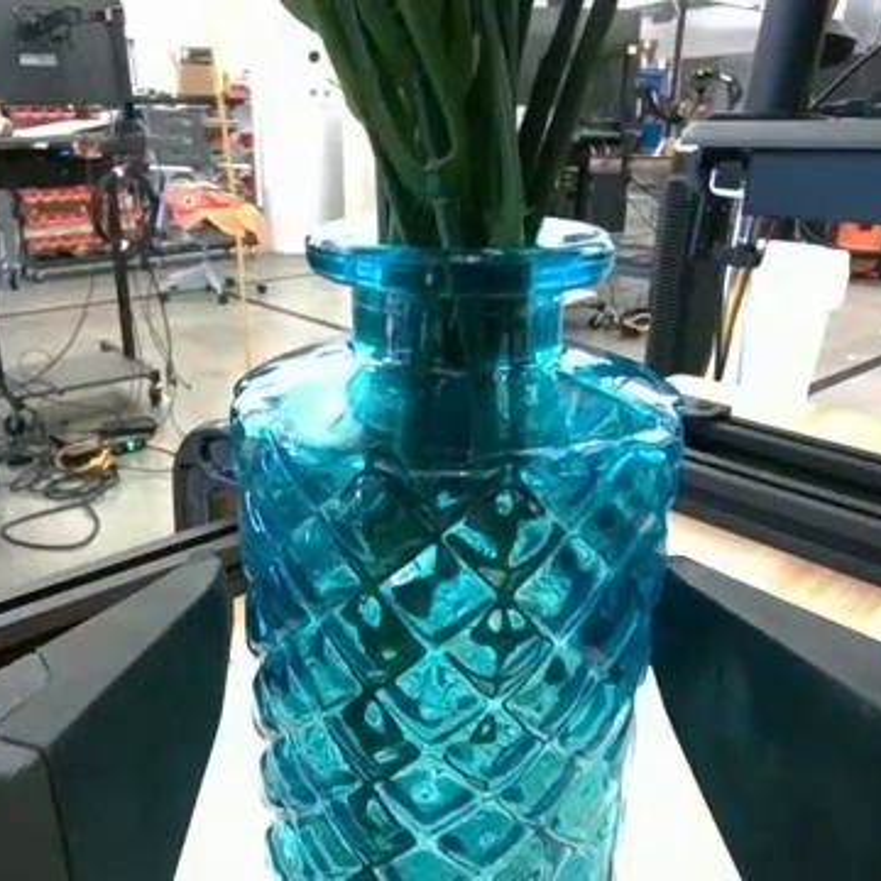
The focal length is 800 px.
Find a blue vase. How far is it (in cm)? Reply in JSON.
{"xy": [463, 449], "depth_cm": 8.2}
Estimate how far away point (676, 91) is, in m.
3.681
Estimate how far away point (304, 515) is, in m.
0.086
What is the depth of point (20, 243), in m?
4.017
